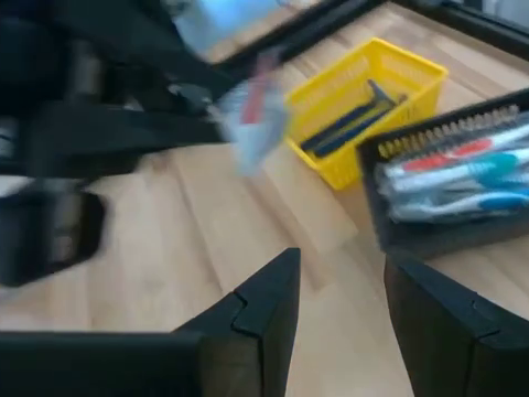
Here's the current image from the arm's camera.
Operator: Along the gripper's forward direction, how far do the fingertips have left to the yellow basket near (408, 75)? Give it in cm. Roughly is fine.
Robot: Approx. 29 cm
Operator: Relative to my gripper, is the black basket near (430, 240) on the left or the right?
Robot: Right
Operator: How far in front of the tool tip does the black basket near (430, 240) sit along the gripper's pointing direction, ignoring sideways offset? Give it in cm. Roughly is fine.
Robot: Approx. 12 cm
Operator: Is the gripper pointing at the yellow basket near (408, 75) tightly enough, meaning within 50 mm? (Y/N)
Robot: N
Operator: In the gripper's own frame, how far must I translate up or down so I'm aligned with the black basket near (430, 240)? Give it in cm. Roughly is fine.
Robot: Down 5 cm
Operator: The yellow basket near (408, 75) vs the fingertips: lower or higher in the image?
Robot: Higher
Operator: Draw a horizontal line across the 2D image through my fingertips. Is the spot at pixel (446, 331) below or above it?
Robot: Below
